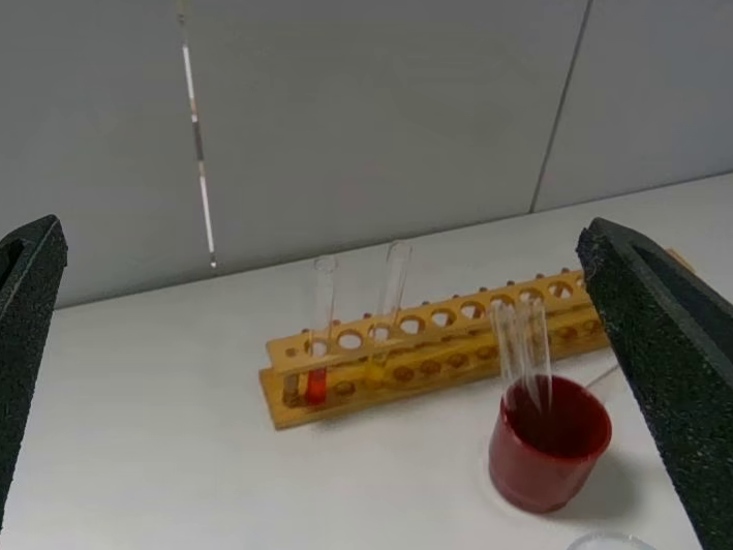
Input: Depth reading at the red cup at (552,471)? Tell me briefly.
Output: Along the camera's viewing axis, the red cup at (552,471) is 49.4 cm out.
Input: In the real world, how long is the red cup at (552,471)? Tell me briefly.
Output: The overall length of the red cup at (552,471) works out to 10.9 cm.
